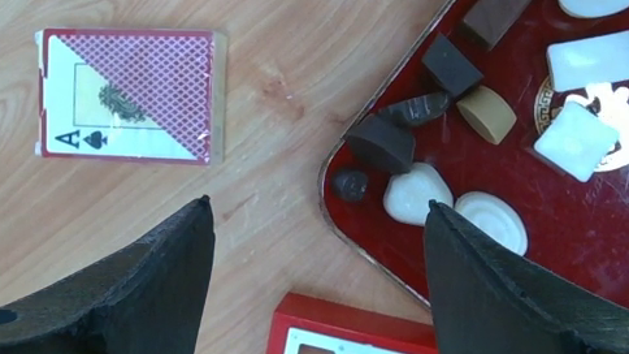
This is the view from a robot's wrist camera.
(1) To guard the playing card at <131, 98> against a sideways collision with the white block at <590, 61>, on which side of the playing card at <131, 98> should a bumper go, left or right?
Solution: right
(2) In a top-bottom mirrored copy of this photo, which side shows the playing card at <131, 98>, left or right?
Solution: left
